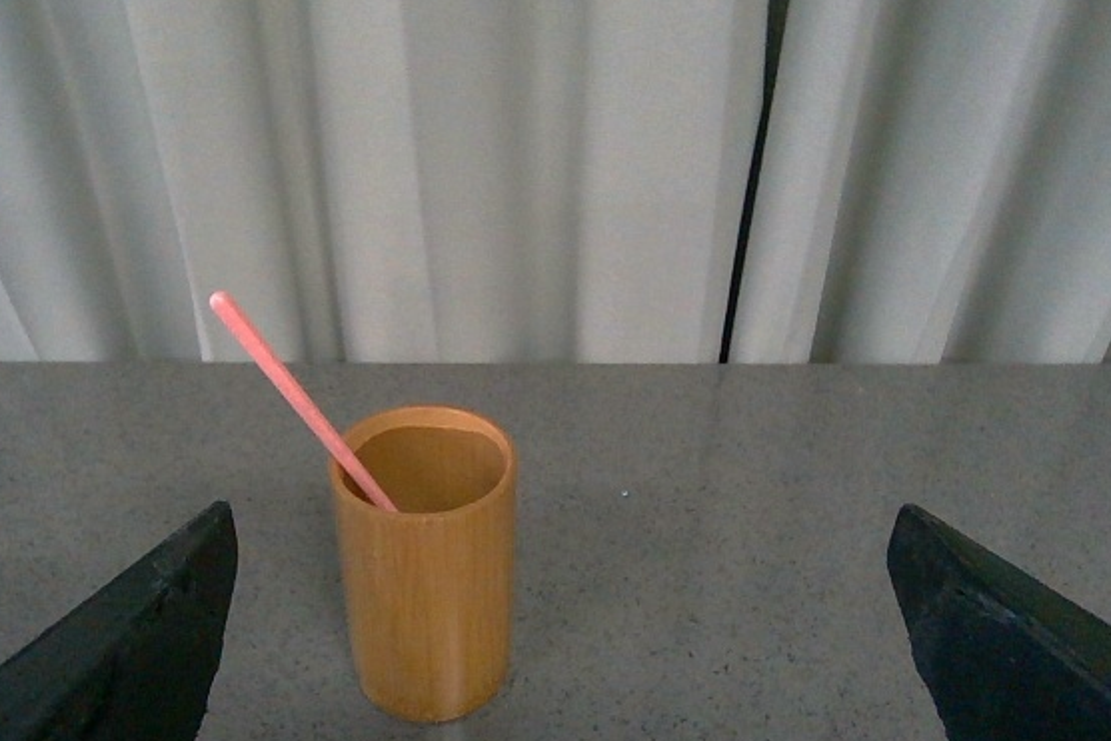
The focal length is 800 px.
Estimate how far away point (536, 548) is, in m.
0.477
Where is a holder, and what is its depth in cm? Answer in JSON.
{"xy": [424, 570], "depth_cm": 32.4}
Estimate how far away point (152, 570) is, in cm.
8.4
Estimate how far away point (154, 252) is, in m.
0.671
